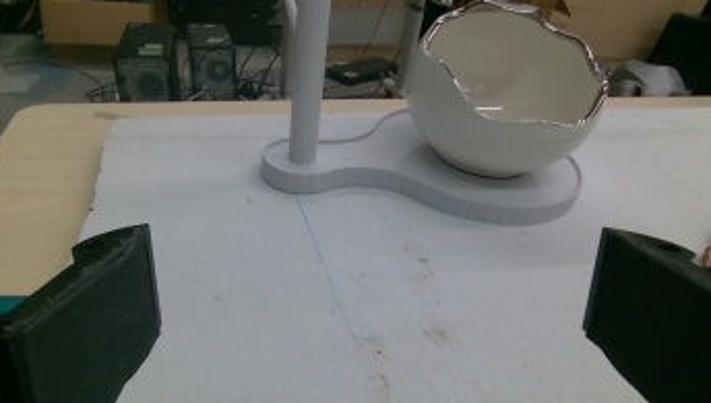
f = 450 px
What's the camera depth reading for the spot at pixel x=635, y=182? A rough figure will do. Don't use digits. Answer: forty centimetres
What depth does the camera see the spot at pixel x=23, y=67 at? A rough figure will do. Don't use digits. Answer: two hundred centimetres
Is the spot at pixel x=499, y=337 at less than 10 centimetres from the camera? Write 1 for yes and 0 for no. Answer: 0
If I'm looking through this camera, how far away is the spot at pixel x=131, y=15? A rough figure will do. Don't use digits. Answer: two hundred six centimetres
